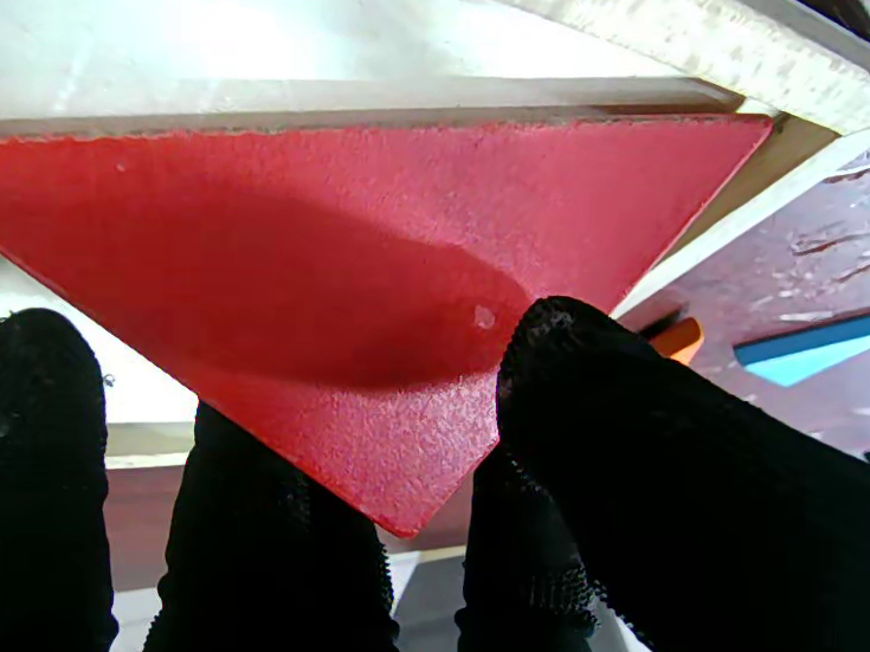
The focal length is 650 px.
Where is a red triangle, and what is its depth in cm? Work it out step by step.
Pixel: (317, 263)
Endpoints: (321, 130), (331, 489)
Apparent span = √((331 − 321)² + (489 − 130)²) = 359 px
Physical span ≈ 5.8 cm
Depth = focal length × physical span ÷ apparent span = 650 × 5.8 ÷ 359 = 10.5 cm
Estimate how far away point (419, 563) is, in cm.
64.9
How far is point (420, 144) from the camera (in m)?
0.10
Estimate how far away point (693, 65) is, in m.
0.09
